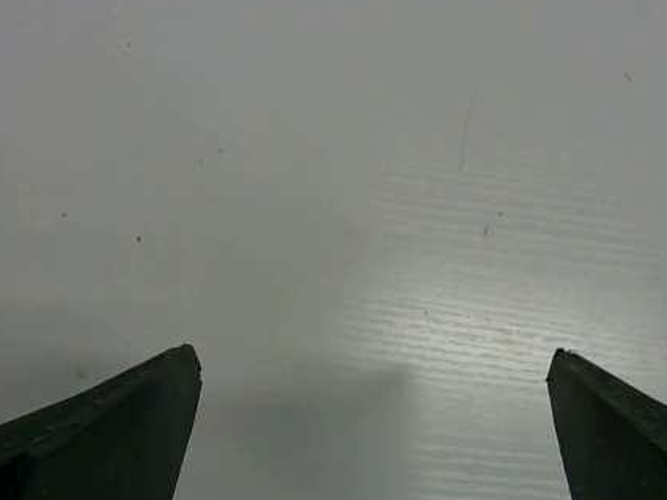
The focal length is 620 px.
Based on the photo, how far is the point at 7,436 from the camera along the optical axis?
3.73 inches

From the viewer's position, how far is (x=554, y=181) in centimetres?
23.6

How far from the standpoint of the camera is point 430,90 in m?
0.24

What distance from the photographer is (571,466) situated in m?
0.12

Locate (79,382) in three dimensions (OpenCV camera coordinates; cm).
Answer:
(-8.1, 4.3, 20.5)

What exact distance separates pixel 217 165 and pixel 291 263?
1.68 inches

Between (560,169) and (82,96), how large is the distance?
0.577ft

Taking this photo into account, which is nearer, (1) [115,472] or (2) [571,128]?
(1) [115,472]

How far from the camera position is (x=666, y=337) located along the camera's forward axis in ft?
0.76

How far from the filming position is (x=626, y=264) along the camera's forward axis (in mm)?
234

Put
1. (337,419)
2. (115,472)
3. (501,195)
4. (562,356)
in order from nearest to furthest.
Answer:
(115,472) < (562,356) < (337,419) < (501,195)

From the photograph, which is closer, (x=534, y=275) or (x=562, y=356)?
(x=562, y=356)

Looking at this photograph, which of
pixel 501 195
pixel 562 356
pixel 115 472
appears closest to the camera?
pixel 115 472

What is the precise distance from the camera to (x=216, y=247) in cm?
21.7

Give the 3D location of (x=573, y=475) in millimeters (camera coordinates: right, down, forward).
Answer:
(51, 48, 123)

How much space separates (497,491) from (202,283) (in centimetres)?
12.8

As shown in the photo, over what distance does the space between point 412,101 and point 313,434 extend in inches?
5.02

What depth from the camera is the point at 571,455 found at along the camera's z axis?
0.12 metres

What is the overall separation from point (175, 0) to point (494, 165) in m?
0.13

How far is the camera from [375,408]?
214mm

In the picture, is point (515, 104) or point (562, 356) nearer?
point (562, 356)

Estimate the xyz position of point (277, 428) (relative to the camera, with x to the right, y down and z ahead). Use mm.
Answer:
(-19, 61, 209)

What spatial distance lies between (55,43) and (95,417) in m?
0.16
